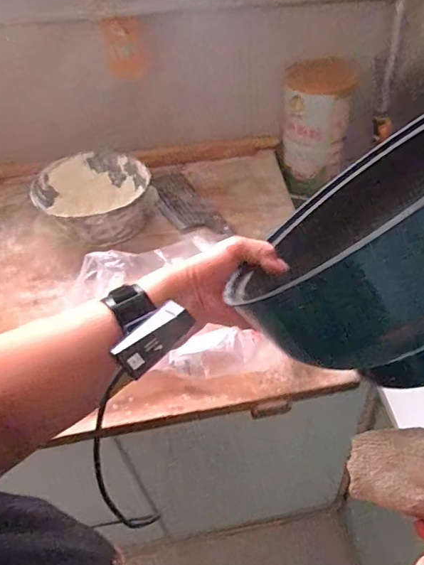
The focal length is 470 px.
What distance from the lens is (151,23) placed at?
0.832m

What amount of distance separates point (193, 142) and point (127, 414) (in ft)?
1.966

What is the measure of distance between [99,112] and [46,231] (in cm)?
24.8

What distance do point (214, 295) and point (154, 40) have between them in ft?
1.954

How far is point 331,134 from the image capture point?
2.870ft

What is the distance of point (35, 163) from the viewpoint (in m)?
1.007

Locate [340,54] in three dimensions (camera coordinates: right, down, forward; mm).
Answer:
(241, -403, 861)

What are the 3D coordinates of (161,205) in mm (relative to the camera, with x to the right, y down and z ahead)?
(-79, -131, 892)

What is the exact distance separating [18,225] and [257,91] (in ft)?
1.652

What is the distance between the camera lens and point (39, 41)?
2.691 ft

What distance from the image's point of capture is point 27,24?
0.793 metres

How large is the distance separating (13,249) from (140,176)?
246 millimetres

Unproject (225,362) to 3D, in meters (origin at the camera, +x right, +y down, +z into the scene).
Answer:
(0.025, 0.110, 0.612)

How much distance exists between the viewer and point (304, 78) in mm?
907

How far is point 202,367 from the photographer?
0.600 meters

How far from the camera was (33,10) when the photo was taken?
77.3cm

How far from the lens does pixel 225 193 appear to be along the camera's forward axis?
896mm

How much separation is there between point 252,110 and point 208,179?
0.170 m
